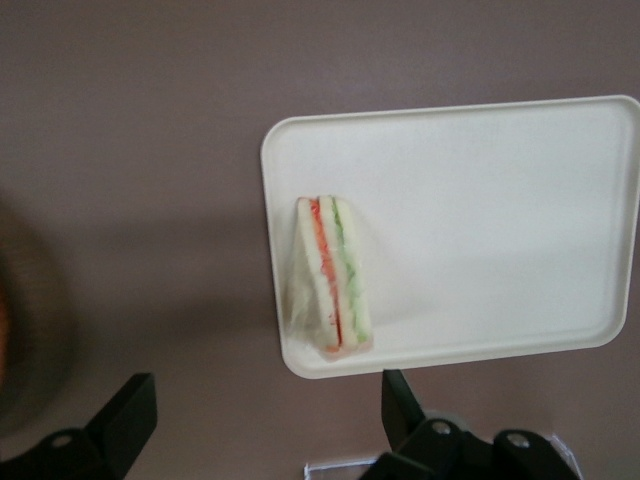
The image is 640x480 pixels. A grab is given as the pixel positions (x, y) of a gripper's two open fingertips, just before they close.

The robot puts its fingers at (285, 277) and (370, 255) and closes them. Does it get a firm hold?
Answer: Yes

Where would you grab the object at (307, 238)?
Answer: [[292, 281], [369, 270]]

